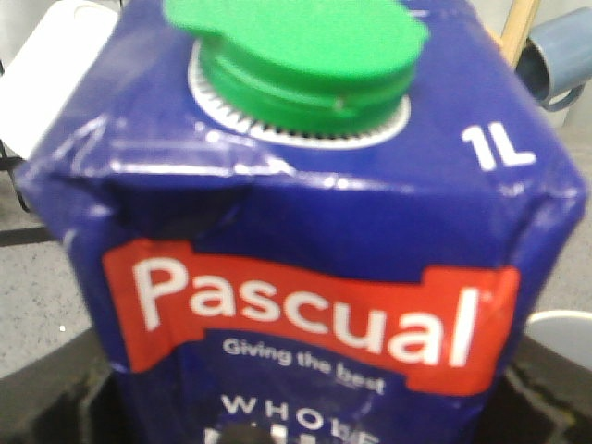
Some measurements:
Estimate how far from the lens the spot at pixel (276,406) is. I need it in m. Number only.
0.075
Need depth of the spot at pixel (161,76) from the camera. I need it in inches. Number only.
2.4
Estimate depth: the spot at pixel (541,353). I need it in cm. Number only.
7.6
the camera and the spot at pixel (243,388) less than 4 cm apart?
no
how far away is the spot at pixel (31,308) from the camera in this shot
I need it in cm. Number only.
28.0
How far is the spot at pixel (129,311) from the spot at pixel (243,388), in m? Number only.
0.023
